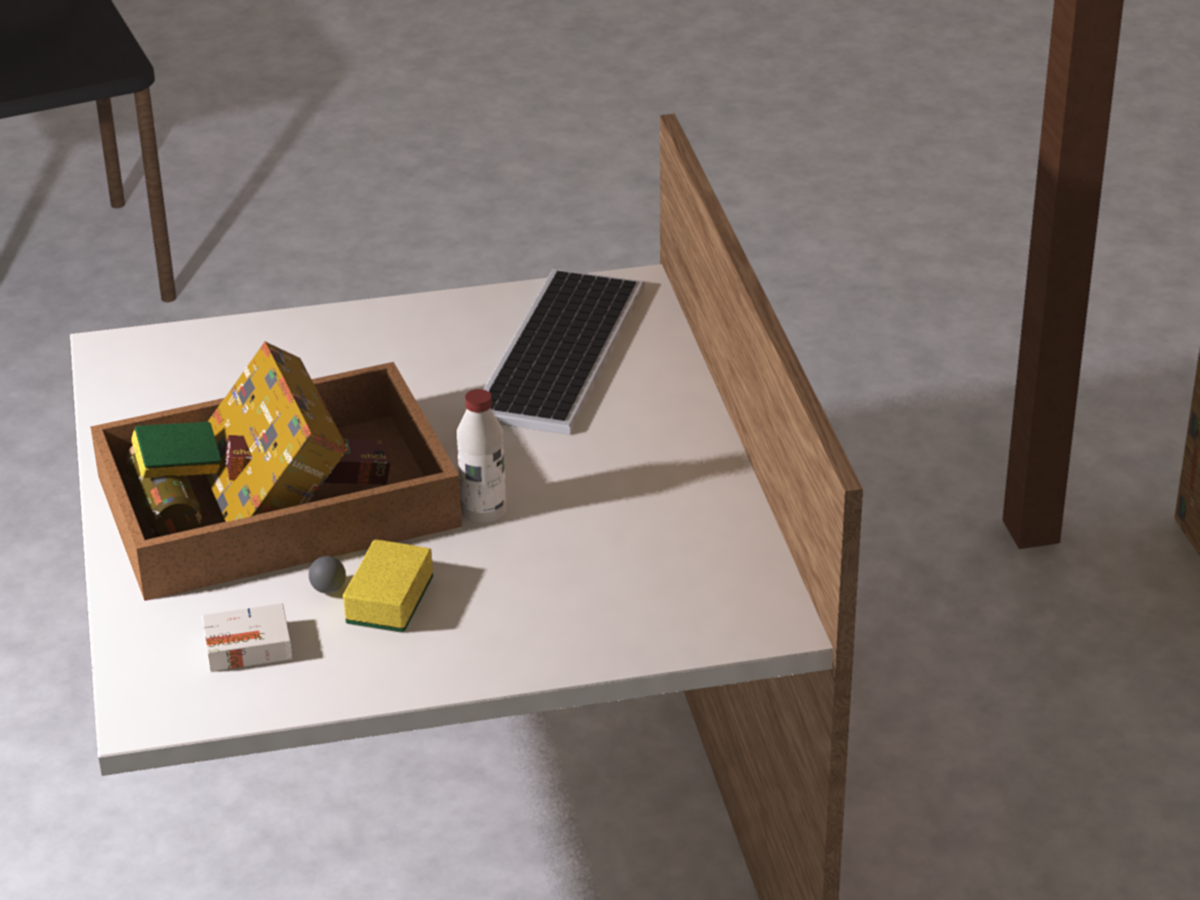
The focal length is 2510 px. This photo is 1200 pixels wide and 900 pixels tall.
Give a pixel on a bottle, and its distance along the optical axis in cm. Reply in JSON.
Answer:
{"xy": [481, 460], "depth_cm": 291.1}

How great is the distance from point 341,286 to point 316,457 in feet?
5.945

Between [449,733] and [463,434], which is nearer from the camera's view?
[463,434]

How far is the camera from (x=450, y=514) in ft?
9.649

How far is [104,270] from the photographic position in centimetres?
469.7

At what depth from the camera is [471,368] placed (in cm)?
323.5

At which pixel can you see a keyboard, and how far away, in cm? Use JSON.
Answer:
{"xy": [561, 350], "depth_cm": 323.9}

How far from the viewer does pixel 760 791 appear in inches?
127.79

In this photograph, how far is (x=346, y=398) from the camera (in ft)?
10.181

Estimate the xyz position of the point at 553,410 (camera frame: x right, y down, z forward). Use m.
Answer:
(-0.058, -0.049, 3.124)

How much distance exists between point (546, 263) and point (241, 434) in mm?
1801

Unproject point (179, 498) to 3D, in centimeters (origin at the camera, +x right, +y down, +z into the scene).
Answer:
(-48.7, 5.6, 290.5)

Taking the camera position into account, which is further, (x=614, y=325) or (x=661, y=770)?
(x=661, y=770)

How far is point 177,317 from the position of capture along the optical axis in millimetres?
4558

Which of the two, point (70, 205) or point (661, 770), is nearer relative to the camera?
point (661, 770)

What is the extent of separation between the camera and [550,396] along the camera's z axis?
10.333 feet

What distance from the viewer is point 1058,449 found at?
12.660ft

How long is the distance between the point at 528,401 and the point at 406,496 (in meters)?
0.300

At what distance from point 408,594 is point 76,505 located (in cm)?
145.0
